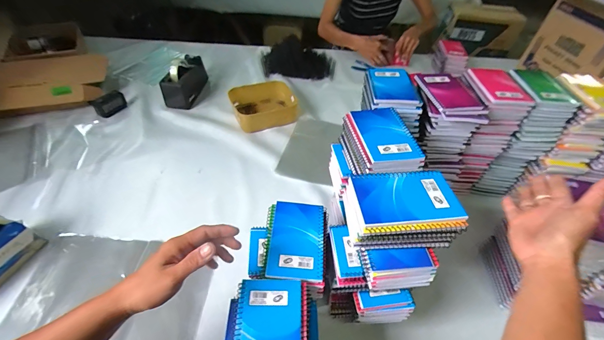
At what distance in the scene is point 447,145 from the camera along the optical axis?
2.020 ft

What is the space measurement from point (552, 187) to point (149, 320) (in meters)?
0.638

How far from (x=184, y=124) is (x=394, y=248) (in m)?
0.709

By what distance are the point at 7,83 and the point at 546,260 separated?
128.5 cm

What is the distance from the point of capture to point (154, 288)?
32.1cm

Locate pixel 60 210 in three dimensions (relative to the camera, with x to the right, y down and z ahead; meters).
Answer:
(-0.537, 0.091, 0.664)

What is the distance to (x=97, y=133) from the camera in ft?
2.779

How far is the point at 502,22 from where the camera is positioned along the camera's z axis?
1942 millimetres

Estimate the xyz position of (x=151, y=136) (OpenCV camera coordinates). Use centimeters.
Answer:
(-41.4, -9.2, 81.6)

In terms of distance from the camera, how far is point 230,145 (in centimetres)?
83.8

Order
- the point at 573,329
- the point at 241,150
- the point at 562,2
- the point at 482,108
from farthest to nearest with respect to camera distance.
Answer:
the point at 562,2
the point at 241,150
the point at 482,108
the point at 573,329

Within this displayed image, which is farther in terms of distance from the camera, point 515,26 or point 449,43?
point 515,26

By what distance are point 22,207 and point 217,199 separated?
41.2cm

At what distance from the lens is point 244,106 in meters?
0.965

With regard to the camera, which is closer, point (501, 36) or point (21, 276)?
point (21, 276)

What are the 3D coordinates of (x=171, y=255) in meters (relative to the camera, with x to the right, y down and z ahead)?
(-0.149, 0.097, 0.340)

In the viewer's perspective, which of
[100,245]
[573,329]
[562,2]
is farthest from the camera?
[562,2]

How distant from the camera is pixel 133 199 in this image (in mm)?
707

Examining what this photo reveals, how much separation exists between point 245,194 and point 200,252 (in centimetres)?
42.5

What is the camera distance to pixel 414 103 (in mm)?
554

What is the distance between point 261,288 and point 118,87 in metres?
0.885

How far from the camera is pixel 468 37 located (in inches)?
79.25

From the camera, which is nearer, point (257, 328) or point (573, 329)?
point (573, 329)
